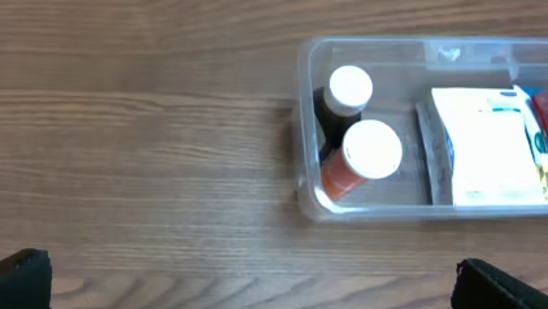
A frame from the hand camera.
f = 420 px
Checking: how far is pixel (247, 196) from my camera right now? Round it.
14 inches
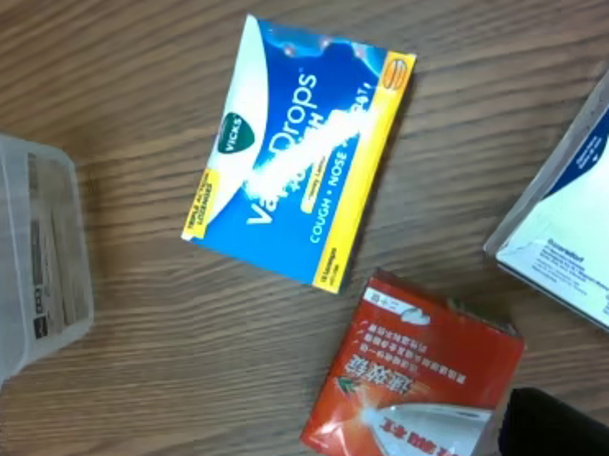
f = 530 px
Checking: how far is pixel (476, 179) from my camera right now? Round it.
10 inches
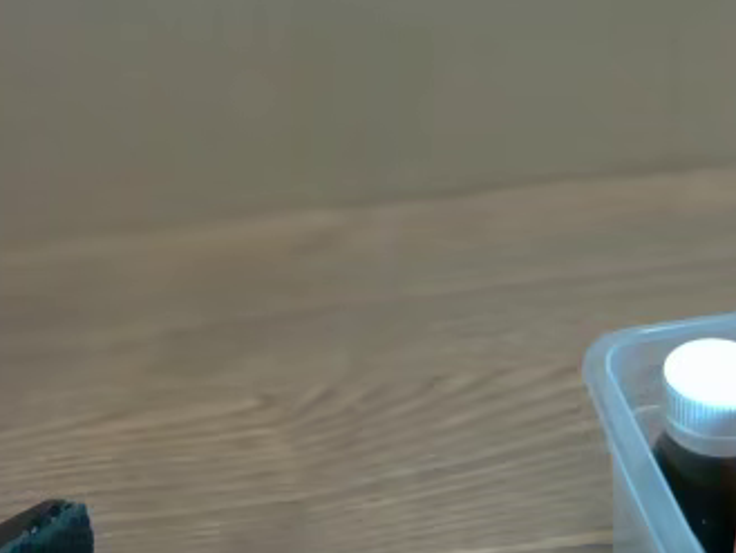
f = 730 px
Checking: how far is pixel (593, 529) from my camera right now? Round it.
12 inches
